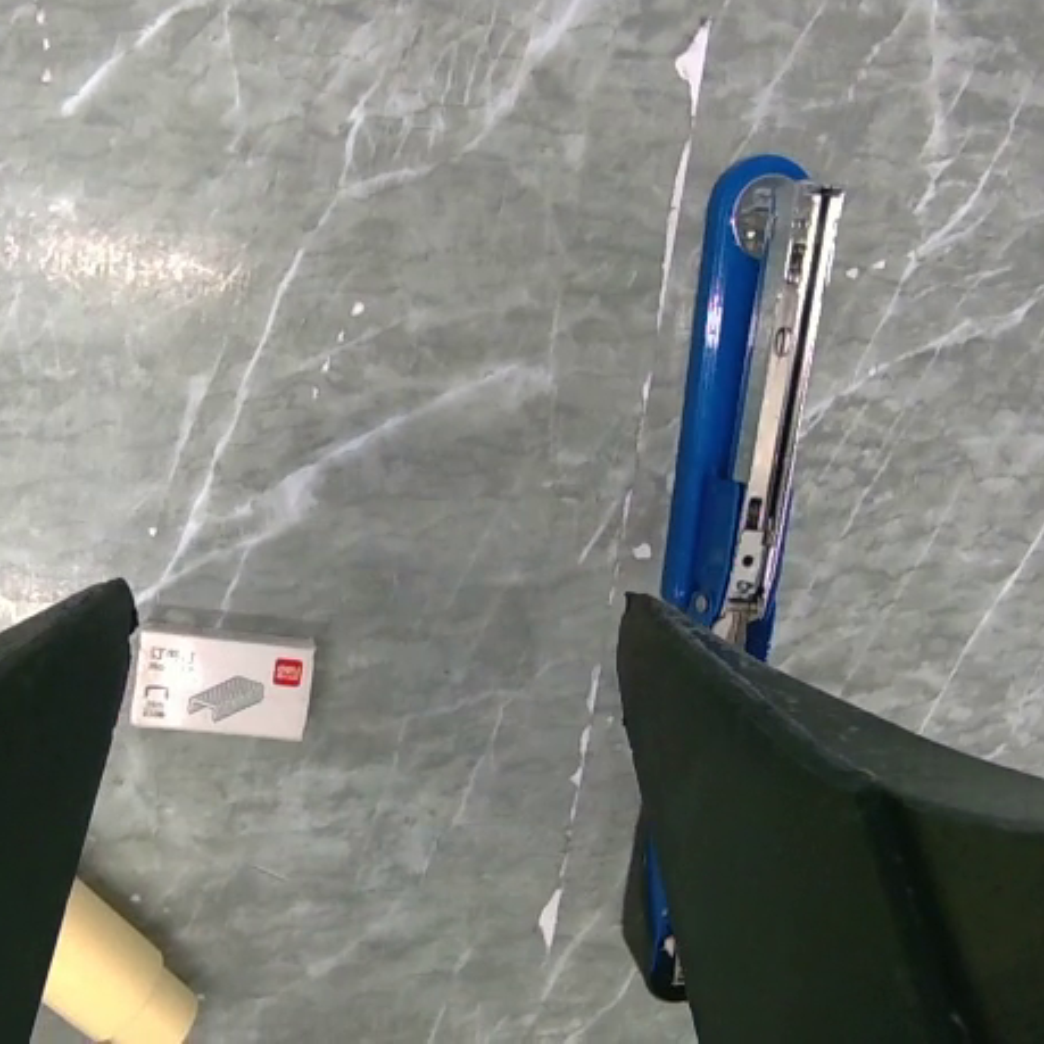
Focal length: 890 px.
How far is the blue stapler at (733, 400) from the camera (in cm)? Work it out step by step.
Physical span ≈ 3.7 cm
Edge pixels: (685, 393), (802, 412)
Apparent span = √((802 - 685)² + (412 - 393)²) = 119 px
Depth = focal length × physical span / apparent span = 890 × 3.7 / 119 = 27.7 cm
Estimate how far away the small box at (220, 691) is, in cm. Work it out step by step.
Physical span ≈ 3.1 cm
Edge pixels: (217, 731), (226, 634)
Apparent span = √((226 - 217)² + (731 - 634)²) = 97 px
Depth = focal length × physical span / apparent span = 890 × 3.1 / 97 = 28.4 cm
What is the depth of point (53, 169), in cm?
26.0
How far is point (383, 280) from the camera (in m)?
0.281
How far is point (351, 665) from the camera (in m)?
0.299
